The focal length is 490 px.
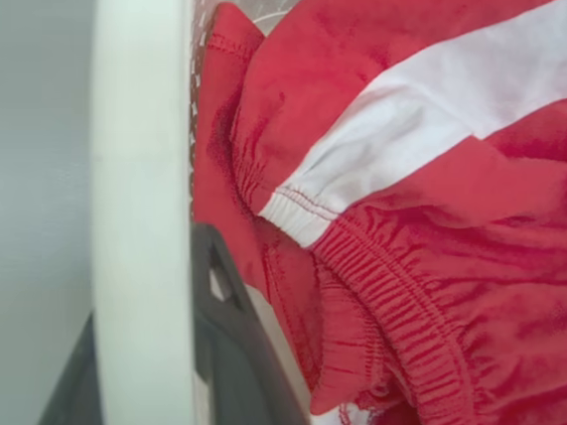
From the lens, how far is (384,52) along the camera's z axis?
6.92 inches

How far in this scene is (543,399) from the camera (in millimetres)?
160

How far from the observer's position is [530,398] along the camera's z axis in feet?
0.521

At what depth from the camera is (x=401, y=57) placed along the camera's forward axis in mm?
176
